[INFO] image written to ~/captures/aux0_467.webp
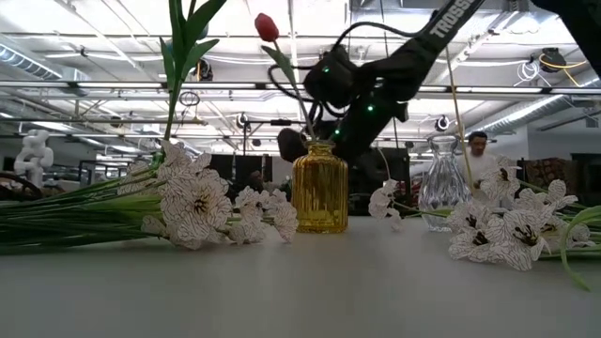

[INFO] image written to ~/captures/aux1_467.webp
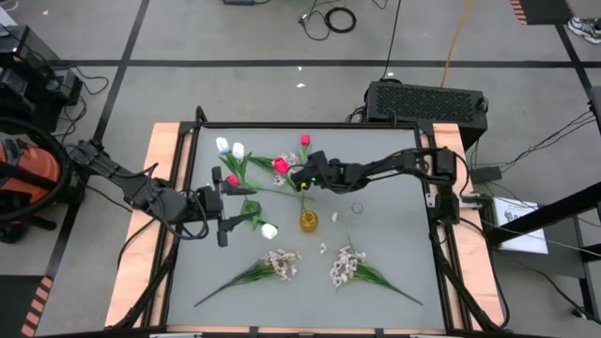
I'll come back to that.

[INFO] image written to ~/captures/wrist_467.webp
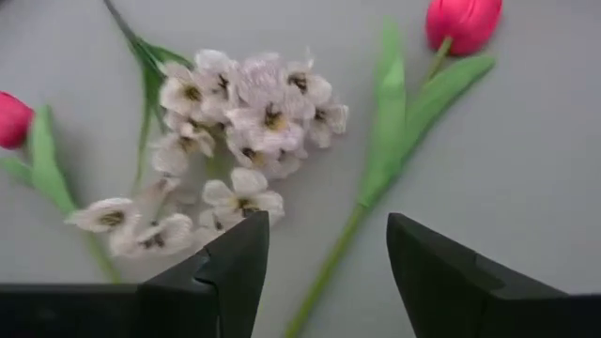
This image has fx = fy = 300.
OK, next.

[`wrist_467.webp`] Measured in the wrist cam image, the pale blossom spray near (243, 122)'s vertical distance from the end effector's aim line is 0.029 meters up.
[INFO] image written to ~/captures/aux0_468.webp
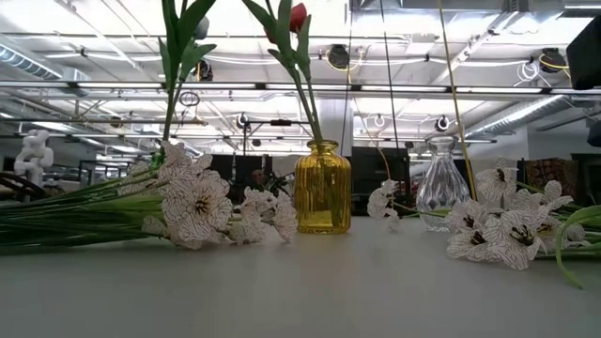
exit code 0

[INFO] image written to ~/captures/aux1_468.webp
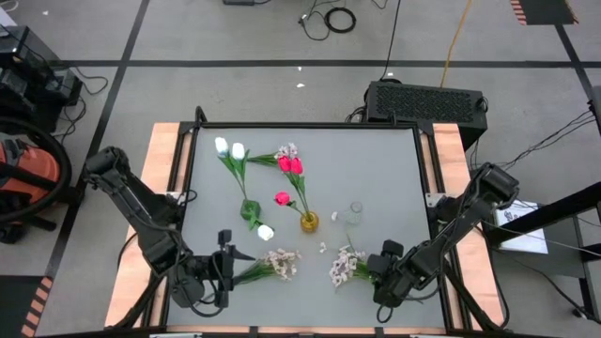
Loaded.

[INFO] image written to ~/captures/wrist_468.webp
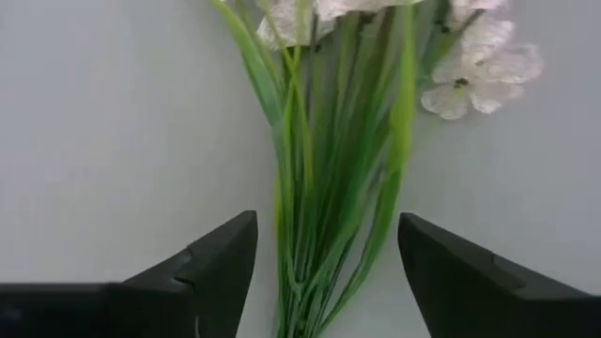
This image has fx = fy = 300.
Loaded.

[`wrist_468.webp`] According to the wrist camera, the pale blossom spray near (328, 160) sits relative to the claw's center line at 0.020 meters up.
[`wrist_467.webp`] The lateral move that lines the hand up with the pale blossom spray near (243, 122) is 0.036 meters left.
